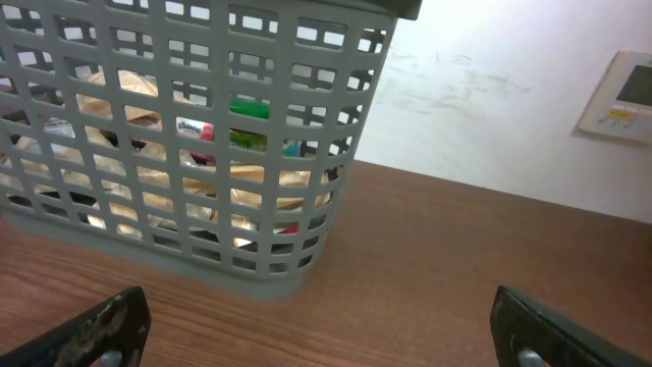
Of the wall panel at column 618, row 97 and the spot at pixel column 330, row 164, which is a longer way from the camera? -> wall panel at column 618, row 97
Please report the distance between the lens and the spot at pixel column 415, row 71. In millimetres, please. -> 546
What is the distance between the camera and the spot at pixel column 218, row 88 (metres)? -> 0.189
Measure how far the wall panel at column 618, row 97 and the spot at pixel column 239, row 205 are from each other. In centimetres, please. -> 60.4
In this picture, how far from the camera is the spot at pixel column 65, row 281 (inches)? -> 11.5
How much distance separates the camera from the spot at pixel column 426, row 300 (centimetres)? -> 34.3
